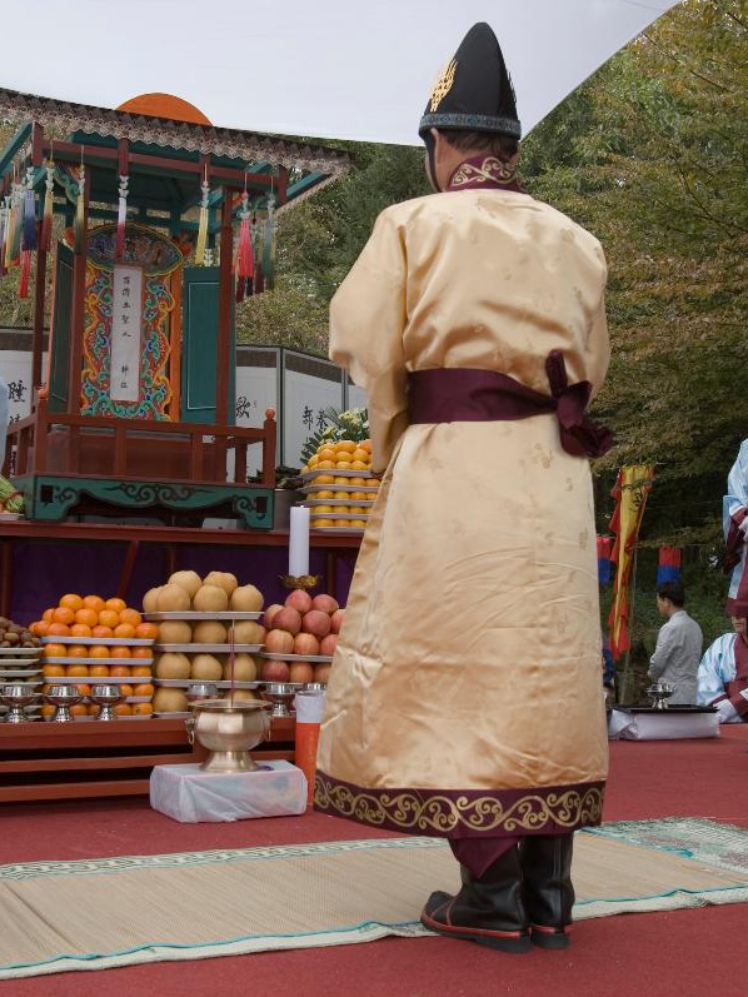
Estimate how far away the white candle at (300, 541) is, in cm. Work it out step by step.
Endpoints: (299, 505), (298, 578)
True span ≈ 32.7 cm
Span in pixels = √((299 − 298)² + (578 − 505)²) = 73 px
Focal length ≈ 1270 px
Depth = focal length × true span ÷ span in pixels = 1270 × 32.7 ÷ 73 = 568.9 cm
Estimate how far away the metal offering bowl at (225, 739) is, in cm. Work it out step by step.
Endpoints: (191, 730), (268, 730)
True span ≈ 28.6 cm
Span in pixels = 268 − 191 = 77 px
Depth = focal length × true span ÷ span in pixels = 1270 × 28.6 ÷ 77 = 471.7 cm
